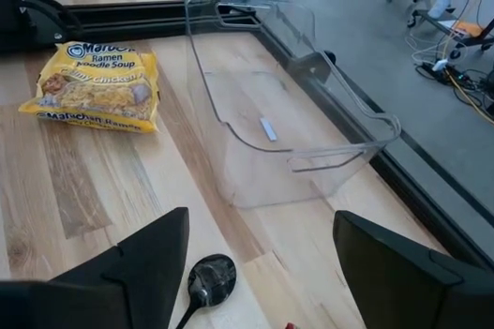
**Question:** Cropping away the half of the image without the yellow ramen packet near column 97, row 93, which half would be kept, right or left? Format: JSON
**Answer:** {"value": "left"}

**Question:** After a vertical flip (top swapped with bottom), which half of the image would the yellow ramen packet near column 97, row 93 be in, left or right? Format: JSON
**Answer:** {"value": "left"}

